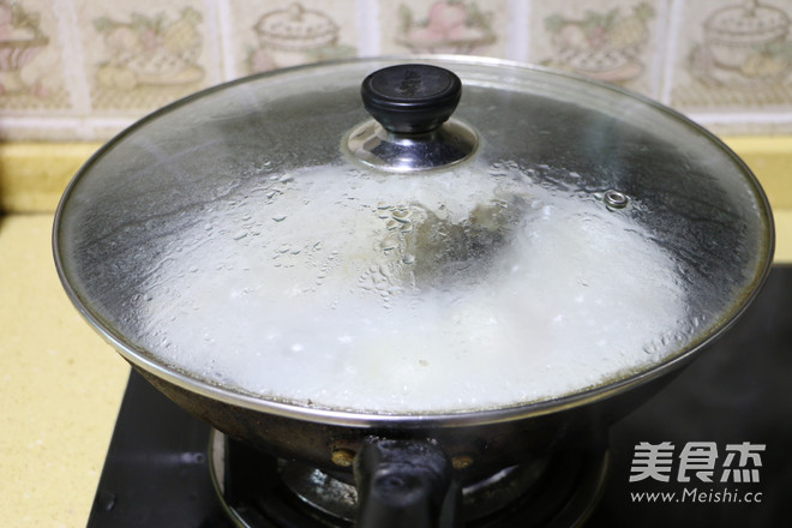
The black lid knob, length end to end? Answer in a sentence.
The physical length of the black lid knob comes to roughly 4.7 centimetres.
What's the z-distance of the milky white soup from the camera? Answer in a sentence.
By my estimate, the milky white soup is 56.6 centimetres from the camera.
